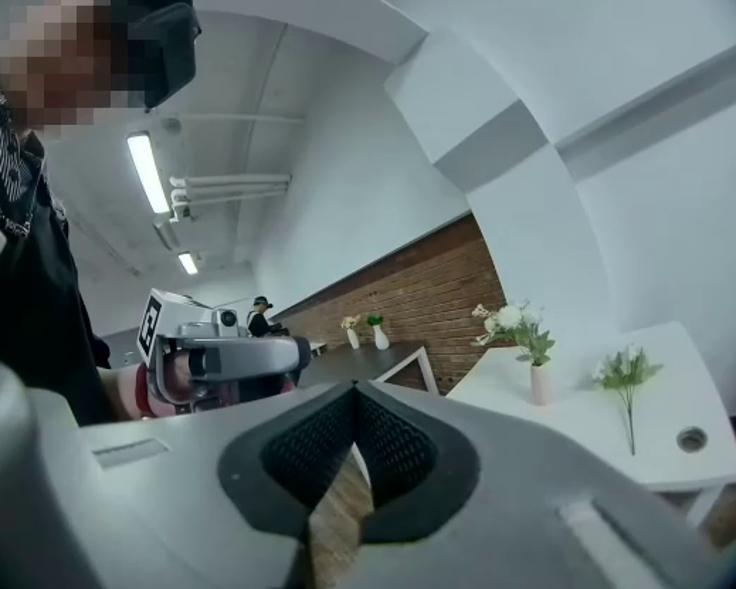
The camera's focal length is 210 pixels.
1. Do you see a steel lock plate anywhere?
No.
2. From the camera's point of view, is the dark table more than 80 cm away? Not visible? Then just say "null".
Yes.
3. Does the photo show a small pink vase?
Yes.
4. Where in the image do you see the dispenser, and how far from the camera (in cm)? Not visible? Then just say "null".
null
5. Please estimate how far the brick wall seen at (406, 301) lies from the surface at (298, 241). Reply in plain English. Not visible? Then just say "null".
I'd say 151 cm.
